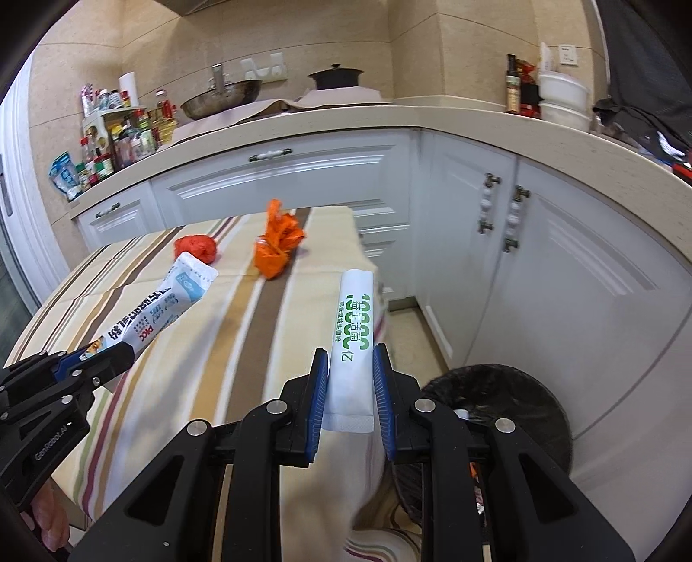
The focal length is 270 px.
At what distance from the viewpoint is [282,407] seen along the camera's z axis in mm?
76

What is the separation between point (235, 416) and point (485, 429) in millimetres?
162

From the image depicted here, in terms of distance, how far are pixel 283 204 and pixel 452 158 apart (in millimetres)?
464

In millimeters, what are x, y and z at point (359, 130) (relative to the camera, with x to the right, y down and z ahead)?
(26, -425, 614)

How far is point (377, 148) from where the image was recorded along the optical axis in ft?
2.143

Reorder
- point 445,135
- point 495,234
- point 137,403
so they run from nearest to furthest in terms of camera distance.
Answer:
point 137,403 → point 495,234 → point 445,135

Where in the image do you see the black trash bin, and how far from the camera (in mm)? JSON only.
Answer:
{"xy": [515, 407], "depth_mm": 341}

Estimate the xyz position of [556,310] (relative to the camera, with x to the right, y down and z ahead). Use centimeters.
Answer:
(30.8, 2.9, 30.6)

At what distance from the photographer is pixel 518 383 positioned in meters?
0.337

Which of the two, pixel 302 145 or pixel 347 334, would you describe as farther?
pixel 302 145

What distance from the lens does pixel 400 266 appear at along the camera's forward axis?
922mm

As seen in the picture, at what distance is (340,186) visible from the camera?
708mm

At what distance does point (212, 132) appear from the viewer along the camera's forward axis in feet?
1.746

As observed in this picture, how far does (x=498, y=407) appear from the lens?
36.6cm

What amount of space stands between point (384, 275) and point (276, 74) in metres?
0.978

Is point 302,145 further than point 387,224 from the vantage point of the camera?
No

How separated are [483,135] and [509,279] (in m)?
0.261

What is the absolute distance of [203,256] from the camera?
311mm
